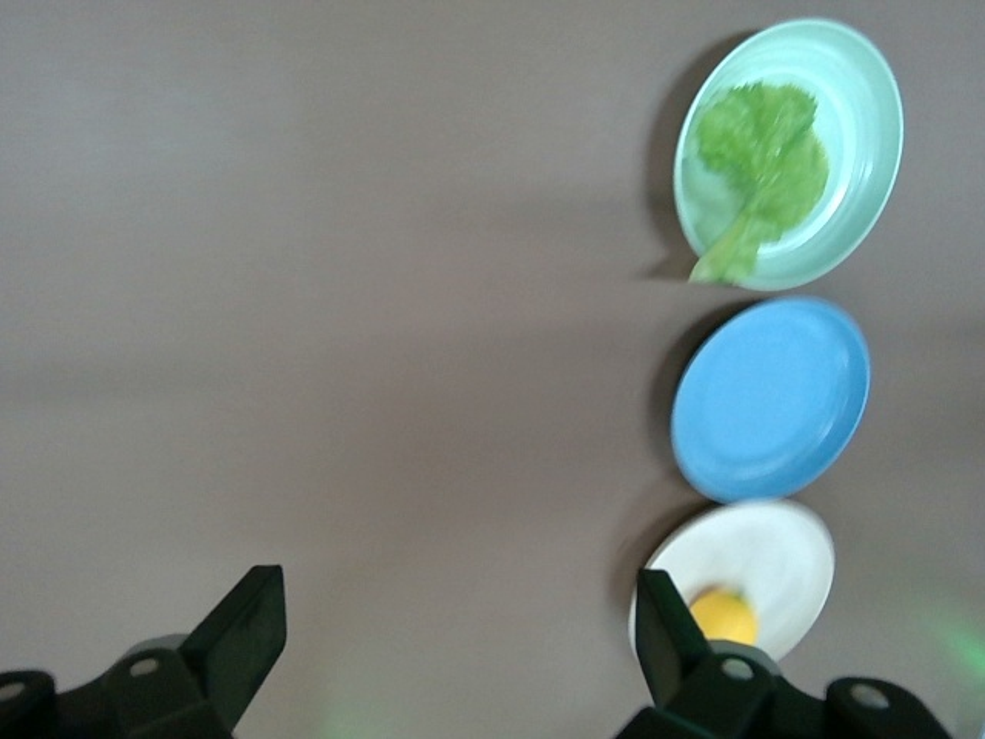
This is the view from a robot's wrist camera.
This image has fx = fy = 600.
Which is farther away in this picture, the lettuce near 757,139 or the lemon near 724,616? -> the lemon
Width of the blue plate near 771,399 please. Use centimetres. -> 20.6 cm
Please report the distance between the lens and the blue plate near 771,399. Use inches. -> 22.0 in
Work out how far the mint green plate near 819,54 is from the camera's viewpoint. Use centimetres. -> 44.8 cm
